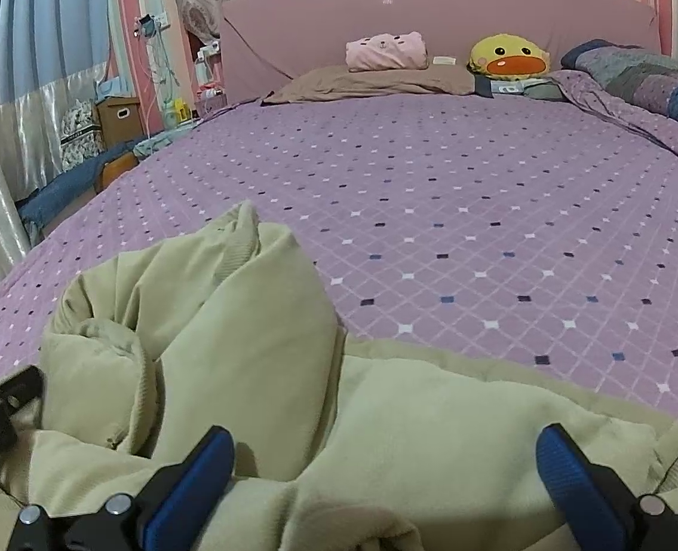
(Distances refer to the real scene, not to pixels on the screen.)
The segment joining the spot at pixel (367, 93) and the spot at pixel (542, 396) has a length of 113.4 centimetres.
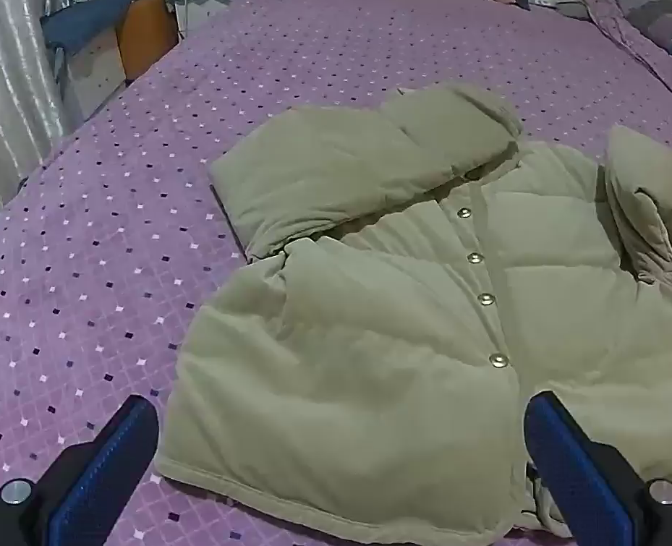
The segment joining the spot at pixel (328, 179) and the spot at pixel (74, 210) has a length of 35.9 centimetres.
